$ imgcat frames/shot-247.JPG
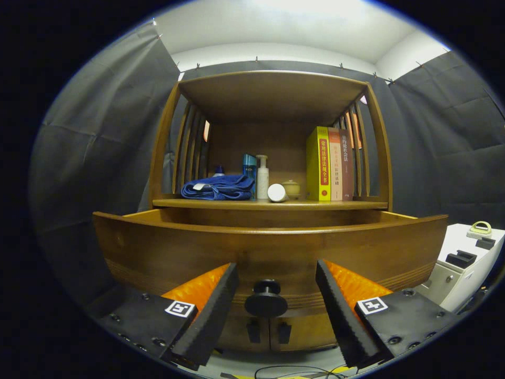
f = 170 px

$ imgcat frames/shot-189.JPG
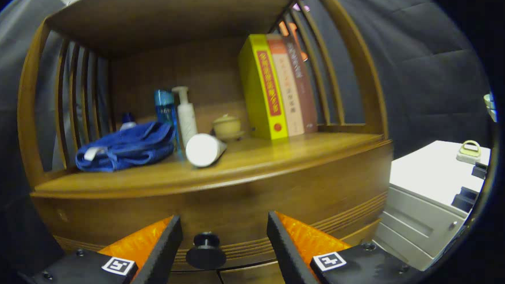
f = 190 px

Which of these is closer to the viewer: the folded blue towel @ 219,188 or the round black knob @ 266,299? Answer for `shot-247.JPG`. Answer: the round black knob
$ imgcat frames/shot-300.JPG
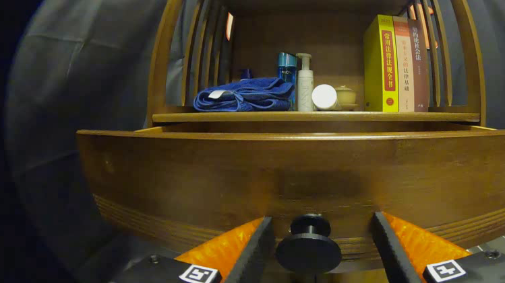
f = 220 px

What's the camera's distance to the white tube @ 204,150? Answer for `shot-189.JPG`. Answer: 8.2 in
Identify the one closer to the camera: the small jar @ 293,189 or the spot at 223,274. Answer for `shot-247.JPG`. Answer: the spot at 223,274
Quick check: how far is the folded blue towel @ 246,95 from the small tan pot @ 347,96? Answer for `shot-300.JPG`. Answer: 11.2 in
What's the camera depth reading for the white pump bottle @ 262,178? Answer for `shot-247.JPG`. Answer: 26.0 in
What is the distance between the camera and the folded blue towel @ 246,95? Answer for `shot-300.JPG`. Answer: 16.0 in
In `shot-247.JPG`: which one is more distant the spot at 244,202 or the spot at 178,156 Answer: the spot at 178,156
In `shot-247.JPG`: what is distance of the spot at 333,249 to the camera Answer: 5.2 in
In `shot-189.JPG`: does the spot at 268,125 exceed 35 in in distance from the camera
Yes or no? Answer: no
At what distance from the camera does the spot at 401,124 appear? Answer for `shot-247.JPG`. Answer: 36.9 in
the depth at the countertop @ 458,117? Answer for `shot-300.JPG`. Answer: 8.7 in
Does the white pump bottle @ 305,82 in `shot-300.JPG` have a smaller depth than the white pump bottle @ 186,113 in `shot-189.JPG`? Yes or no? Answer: no
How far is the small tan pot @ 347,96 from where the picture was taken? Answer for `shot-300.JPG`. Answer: 20.7 in
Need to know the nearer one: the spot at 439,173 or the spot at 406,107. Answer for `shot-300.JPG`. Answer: the spot at 439,173
